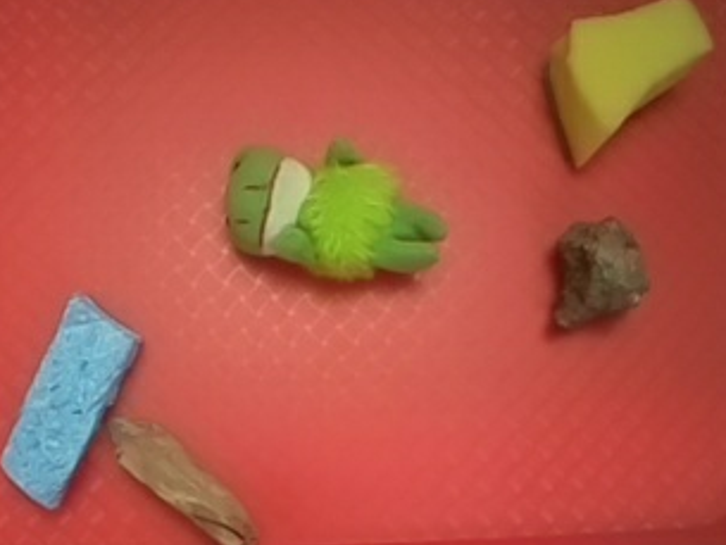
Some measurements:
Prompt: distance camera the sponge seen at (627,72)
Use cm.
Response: I'd estimate 28.9 cm.

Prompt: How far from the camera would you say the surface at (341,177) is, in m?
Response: The surface at (341,177) sits about 0.263 m away.

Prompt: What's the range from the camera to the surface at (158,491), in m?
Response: The surface at (158,491) sits about 0.246 m away.

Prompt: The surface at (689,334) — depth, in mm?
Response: 296 mm.

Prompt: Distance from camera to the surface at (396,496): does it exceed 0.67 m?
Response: No.

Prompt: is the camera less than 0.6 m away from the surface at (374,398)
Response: Yes.

